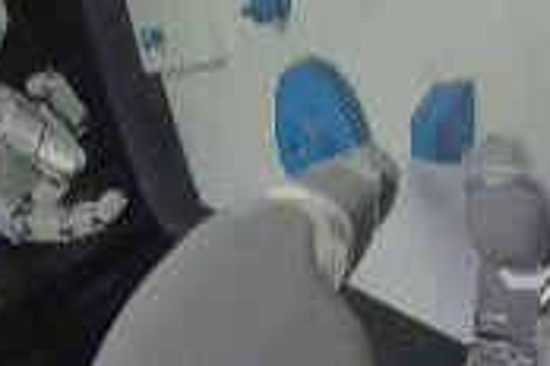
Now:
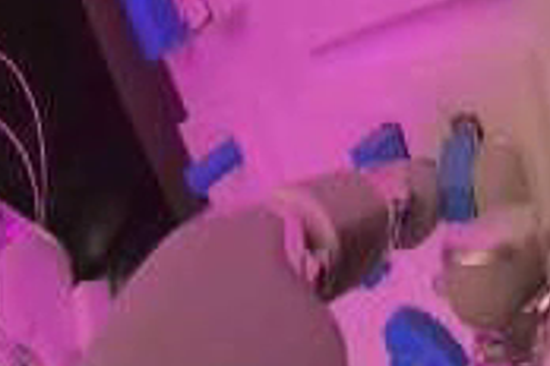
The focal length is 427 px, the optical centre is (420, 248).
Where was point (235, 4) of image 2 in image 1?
out of view
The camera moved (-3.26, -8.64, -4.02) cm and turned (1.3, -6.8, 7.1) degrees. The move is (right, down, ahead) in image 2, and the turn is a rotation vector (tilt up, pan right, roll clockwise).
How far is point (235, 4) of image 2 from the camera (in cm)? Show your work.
Same point in image 1: out of view, so can't triangulate
Depth by eye ~ 18.8 cm
